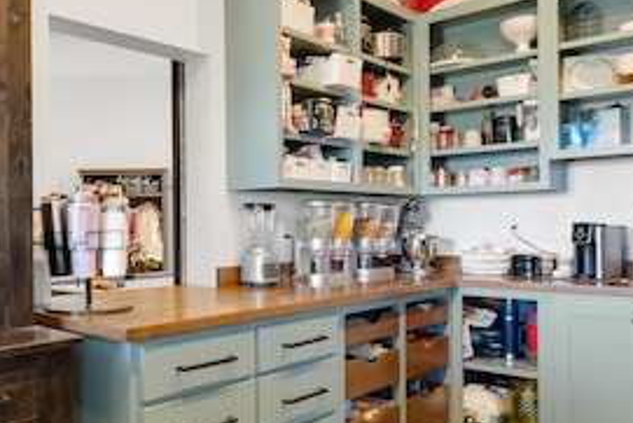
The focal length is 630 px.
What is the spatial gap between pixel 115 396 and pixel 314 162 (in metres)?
1.63

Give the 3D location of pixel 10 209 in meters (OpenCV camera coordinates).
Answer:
(-0.81, -0.01, 1.52)

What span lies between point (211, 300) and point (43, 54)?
1062mm

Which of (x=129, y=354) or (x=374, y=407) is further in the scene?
(x=374, y=407)

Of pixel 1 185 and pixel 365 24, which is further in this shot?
pixel 365 24

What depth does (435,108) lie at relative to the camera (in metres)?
3.82

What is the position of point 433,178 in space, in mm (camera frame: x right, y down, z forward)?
(620, -183, 3829)

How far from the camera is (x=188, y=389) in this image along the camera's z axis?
1786 millimetres

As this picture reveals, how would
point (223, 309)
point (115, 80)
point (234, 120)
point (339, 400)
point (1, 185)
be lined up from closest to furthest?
point (1, 185) < point (223, 309) < point (339, 400) < point (234, 120) < point (115, 80)

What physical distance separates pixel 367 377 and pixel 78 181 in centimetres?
198

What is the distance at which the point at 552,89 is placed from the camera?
11.3 ft

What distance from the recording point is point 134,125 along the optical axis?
11.6 ft

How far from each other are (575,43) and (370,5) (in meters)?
0.99

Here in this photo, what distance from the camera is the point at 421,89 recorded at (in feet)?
12.5

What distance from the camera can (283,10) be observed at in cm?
285

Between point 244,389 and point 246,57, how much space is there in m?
1.52

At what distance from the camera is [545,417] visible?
308 centimetres

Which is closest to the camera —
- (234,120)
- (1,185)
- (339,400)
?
(1,185)

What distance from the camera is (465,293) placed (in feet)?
11.0

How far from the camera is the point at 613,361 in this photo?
9.67 feet

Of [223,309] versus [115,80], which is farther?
[115,80]

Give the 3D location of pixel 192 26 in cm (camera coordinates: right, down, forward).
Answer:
(-57, -82, 277)

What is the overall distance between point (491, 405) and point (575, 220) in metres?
1.09
